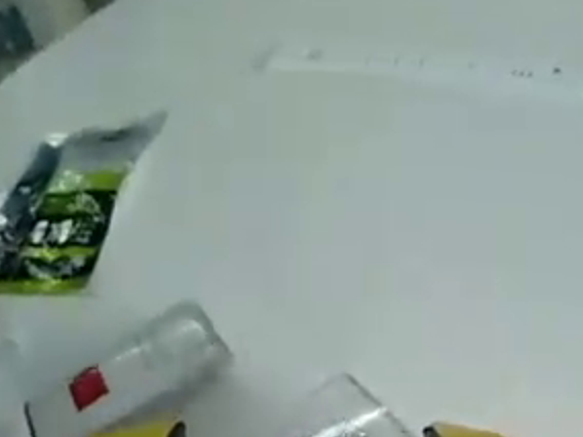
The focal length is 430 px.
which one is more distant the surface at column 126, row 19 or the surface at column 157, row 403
The surface at column 126, row 19.
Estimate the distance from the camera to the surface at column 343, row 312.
0.173 m.
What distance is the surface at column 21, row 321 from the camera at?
0.198 m.
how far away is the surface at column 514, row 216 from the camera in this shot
0.193 m.
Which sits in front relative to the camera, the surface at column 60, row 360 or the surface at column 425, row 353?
The surface at column 425, row 353.
